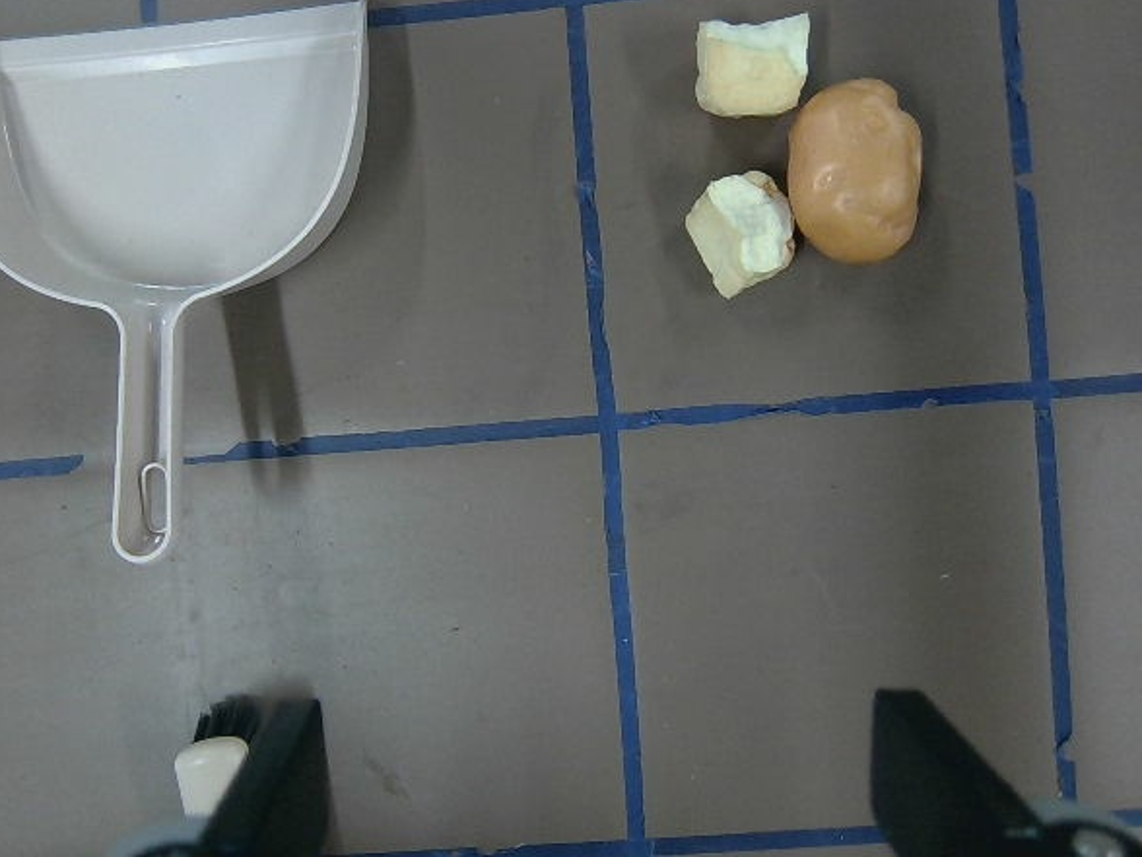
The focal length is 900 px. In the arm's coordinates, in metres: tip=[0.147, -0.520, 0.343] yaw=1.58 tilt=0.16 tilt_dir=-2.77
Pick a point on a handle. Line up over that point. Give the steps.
Handle: at (146, 449)
Going straight down, the gripper lands at: (584, 527)
Gap right in the picture ≈ -0.221 m
Gap up in the picture ≈ 0.048 m
Picture right, in the arm's axes = (cos(yaw), sin(yaw)) = (cos(1.58), sin(1.58)) = (-0.009, 1.000)
Picture up, in the arm's axes = (-sin(yaw), cos(yaw)) = (-1.000, -0.009)
Move = gap right × picture right + gap up × picture up = -0.221 × (-0.009, 1.000) + 0.048 × (-1.000, -0.009) = (-0.046, -0.221) m
Goal = tip + move = (0.147, -0.520) + (-0.046, -0.221) = (0.101, -0.741) m
Length of the move = √((-0.046)² + (-0.221)²) = 0.226 m
Lined up before moving (within 0.02 m)? 0.226 ≥ 0.02, so no
